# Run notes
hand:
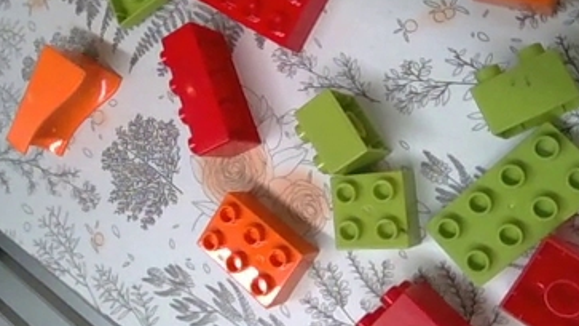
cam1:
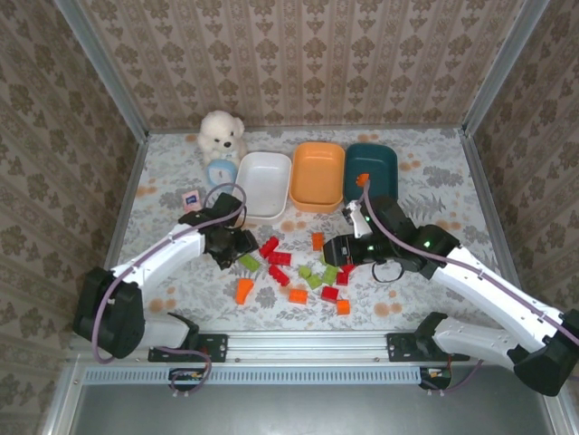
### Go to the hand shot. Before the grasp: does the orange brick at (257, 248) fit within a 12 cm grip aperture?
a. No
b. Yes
b.

